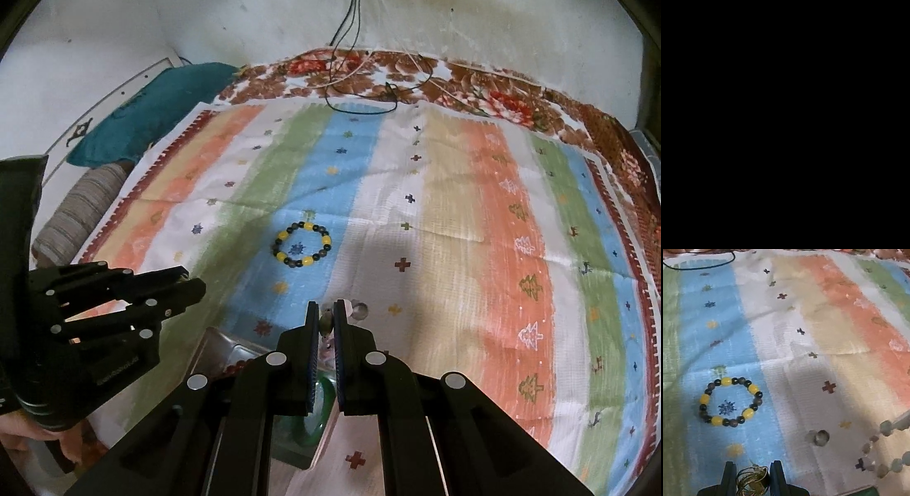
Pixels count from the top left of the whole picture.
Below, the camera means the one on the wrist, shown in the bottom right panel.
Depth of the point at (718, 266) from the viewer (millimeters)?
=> Around 530 millimeters.
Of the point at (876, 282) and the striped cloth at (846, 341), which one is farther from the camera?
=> The point at (876, 282).
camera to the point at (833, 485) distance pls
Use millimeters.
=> Around 249 millimeters.
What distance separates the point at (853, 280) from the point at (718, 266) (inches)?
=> Around 13.3 inches.
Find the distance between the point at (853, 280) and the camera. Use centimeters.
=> Around 58.6 centimeters.
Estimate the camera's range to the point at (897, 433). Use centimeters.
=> Around 30.7 centimeters.
